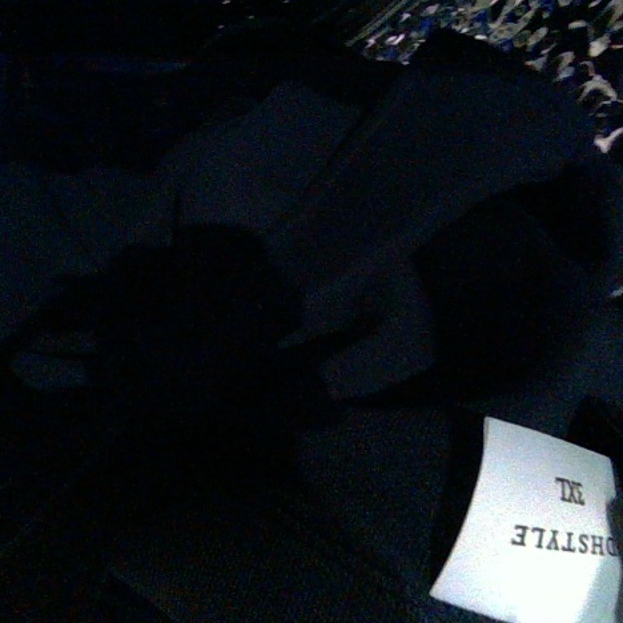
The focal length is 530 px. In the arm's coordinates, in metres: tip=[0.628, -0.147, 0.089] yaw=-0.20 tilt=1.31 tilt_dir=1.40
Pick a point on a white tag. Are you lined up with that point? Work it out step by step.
White tag: at (545, 553)
Spot straight below the gripper: (360, 410)
Offset right in the image ≈ 0.025 m
Offset up in the image ≈ -0.029 m
Image right, in the arm's axes = (cos(yaw), sin(yaw)) = (cos(-0.20), sin(-0.20)) = (0.980, -0.199)
Image up, in the arm's axes = (-sin(yaw), cos(yaw)) = (0.199, 0.980)
Move = offset right × image right + offset up × image up = 0.025 × (0.980, -0.199) + (-0.029) × (0.199, 0.980) = (0.019, -0.033) m
New position = tip + move = (0.628, -0.147) + (0.019, -0.033) = (0.647, -0.180) m
Length of the move = √(0.019² + (-0.033)²) = 0.038 m
Lined up (within 0.02 m)? 0.038 ≥ 0.02, so no
